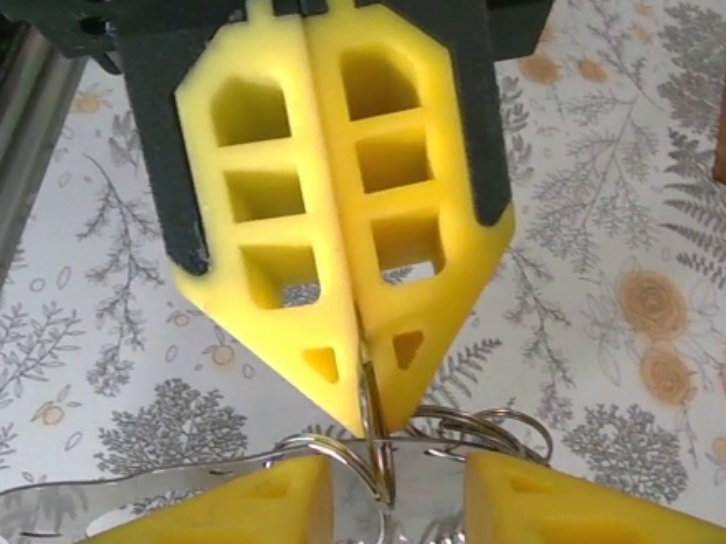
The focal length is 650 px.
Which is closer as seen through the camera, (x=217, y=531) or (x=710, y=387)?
(x=217, y=531)

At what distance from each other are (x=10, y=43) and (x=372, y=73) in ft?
1.117

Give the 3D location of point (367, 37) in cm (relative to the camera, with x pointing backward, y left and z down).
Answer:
(-9.1, -0.1, -3.4)

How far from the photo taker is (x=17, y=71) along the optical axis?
355mm

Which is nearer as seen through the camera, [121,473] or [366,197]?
[366,197]

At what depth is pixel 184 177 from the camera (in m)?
0.094

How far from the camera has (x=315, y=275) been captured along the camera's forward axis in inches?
4.20

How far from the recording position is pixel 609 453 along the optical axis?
0.980ft

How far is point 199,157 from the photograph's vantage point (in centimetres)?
9.3

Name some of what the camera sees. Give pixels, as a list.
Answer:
- rings (384, 480)

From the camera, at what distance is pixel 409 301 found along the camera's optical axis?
0.096 meters

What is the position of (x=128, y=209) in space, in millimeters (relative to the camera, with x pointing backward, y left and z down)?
(-325, 117, -32)

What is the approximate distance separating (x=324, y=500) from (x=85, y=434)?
0.217 metres

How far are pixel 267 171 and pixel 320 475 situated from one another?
4.2 centimetres

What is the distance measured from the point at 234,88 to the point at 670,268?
325 mm

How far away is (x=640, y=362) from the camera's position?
12.74 inches

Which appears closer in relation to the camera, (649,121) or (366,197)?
(366,197)

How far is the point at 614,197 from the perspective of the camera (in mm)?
374
